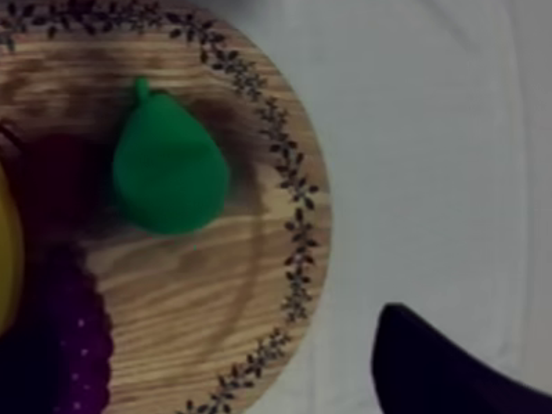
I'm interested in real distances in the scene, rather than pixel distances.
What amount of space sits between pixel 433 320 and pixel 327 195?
0.157 m

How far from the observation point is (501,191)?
43.3cm

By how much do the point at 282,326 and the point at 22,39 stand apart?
24.2 centimetres

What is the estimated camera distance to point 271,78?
0.326 m

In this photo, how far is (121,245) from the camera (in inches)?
12.29

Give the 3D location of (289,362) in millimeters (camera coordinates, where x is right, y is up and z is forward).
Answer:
(11, -110, 373)

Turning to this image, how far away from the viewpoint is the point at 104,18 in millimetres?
284

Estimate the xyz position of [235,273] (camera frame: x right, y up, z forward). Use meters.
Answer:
(-0.025, -0.042, 0.341)

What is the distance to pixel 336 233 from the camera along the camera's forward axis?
372mm

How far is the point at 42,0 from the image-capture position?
0.874 feet

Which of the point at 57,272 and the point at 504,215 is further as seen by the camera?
the point at 504,215

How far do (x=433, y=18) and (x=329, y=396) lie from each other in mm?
298

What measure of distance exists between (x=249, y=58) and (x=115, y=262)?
148 millimetres

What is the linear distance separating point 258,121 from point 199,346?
0.488 feet

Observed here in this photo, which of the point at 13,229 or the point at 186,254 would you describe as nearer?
the point at 13,229

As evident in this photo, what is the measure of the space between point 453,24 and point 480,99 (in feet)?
0.212

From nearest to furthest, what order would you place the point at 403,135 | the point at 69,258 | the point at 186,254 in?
the point at 69,258 < the point at 186,254 < the point at 403,135

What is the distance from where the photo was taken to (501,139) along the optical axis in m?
0.425

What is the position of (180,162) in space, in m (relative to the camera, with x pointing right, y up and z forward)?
(-0.048, 0.022, 0.269)

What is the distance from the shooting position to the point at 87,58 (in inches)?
11.25

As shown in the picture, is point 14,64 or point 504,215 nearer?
point 14,64

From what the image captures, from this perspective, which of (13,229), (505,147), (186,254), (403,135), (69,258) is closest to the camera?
(13,229)

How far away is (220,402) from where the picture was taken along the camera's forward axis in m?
0.342
